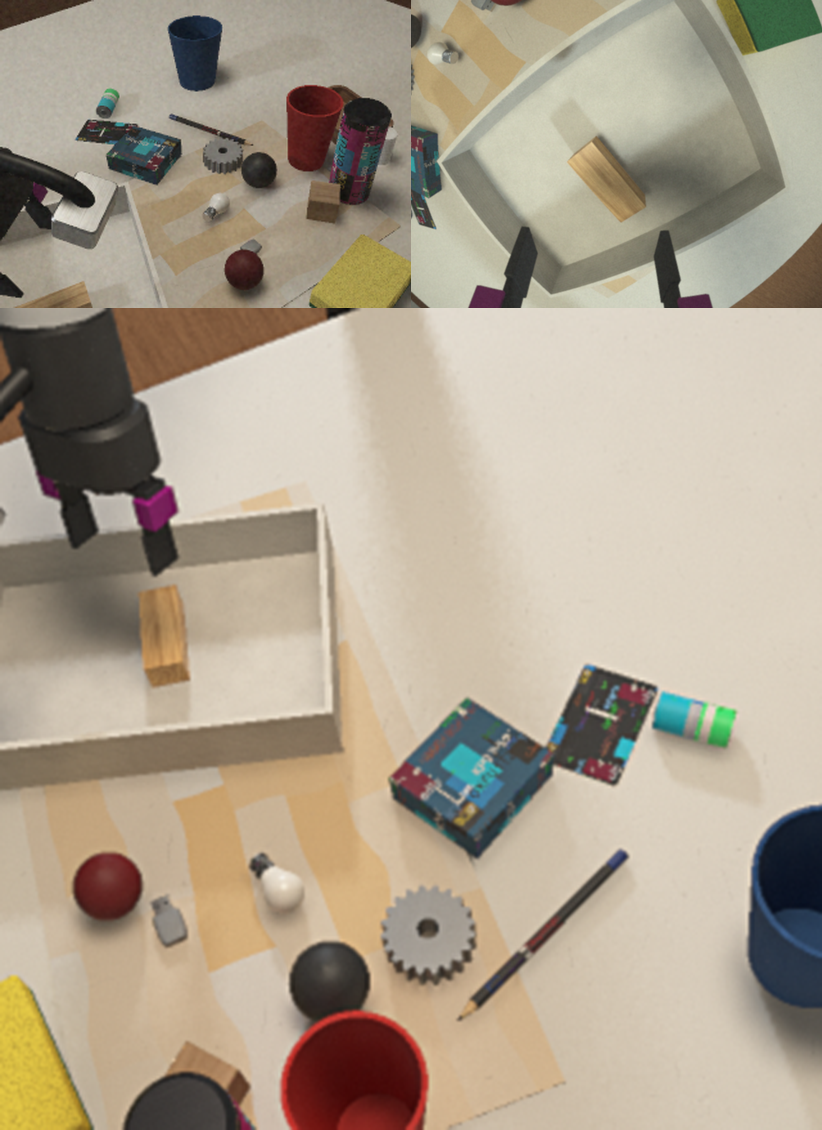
(1) What is the depth value of the sponge at 769,21? No need to be exact.
Solution: around 13 cm
(2) Less than 40 cm between the lens and the block at 608,180?
Solution: yes
(3) Does the gap between the lens and the USB stick at 483,3 exceed 27 cm?
Solution: no
